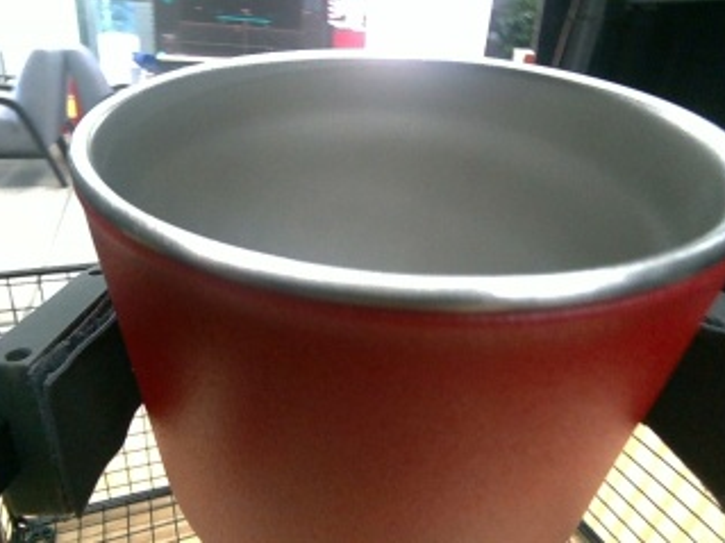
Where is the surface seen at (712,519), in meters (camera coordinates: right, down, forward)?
(0.226, 0.161, 0.337)

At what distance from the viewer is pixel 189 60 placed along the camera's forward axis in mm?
1546

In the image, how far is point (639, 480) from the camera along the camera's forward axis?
1.194 feet

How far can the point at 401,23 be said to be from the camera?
1887 millimetres

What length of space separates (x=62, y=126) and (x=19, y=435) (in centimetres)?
352.0

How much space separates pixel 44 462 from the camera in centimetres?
6.5

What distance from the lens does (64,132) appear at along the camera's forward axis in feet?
9.75

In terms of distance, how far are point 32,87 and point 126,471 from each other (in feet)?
10.05

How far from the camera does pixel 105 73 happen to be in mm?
3019

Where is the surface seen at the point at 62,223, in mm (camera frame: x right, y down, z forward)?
(-1428, -228, 2232)

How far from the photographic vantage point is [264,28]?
1.74 m

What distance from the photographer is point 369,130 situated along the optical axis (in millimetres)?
115

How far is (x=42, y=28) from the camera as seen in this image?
9.408 ft

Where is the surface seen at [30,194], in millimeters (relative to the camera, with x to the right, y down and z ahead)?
(-1813, -423, 2544)

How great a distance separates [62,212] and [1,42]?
133.8cm

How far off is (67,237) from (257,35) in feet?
4.03
